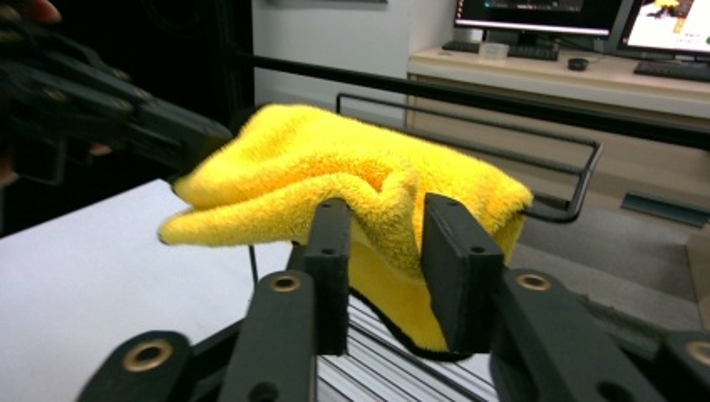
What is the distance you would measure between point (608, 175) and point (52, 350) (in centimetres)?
143.1

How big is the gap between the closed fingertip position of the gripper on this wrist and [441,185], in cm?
3.4

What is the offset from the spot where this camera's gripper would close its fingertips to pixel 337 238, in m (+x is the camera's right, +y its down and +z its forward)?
(-0.012, 0.002, -0.034)

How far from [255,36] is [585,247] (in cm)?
180.0

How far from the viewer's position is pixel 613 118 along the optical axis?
2.730 ft

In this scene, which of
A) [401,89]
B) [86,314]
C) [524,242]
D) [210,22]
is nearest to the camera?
[86,314]

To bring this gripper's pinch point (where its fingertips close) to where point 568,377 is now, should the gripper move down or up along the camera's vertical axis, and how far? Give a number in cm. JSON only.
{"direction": "down", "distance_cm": 1.6}

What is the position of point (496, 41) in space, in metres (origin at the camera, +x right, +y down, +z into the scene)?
(0.657, -0.738, 1.672)

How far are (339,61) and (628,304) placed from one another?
4.760ft

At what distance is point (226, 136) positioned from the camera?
17.5cm

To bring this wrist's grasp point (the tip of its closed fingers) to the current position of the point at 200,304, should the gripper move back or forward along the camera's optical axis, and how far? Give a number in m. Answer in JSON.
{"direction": "forward", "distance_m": 0.331}

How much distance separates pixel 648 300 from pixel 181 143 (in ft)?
5.475

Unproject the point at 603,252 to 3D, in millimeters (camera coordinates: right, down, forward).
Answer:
(1075, 222, 1557)

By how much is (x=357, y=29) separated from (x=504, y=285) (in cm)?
153.5

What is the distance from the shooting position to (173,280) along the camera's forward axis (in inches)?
18.77

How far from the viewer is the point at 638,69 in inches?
45.15

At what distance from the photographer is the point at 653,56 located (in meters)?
1.312

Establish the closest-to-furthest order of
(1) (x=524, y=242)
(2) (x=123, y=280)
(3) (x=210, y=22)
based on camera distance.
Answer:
(2) (x=123, y=280) < (3) (x=210, y=22) < (1) (x=524, y=242)

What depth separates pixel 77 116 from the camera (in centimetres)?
14.8

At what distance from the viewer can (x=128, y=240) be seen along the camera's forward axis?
55.0 cm

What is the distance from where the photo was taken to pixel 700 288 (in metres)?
1.323

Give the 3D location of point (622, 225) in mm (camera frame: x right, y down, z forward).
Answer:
(1285, 118, 1732)

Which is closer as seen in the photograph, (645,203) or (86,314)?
(86,314)

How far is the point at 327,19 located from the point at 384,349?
1.434 m

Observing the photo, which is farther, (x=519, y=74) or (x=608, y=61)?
(x=608, y=61)

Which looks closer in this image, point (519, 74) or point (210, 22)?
point (519, 74)

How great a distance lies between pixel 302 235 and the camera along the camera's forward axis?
0.132 meters
